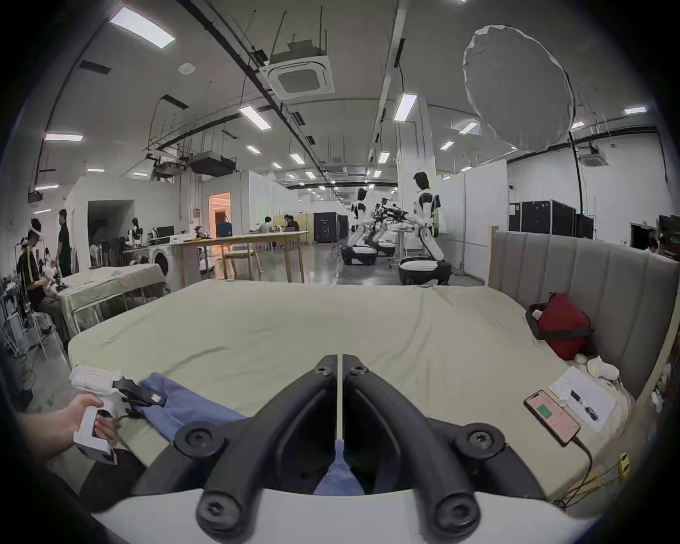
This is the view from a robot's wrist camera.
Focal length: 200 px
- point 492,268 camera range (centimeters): 97
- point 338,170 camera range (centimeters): 801
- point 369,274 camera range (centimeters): 333
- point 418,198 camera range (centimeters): 235
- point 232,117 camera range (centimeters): 337
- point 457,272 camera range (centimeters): 305
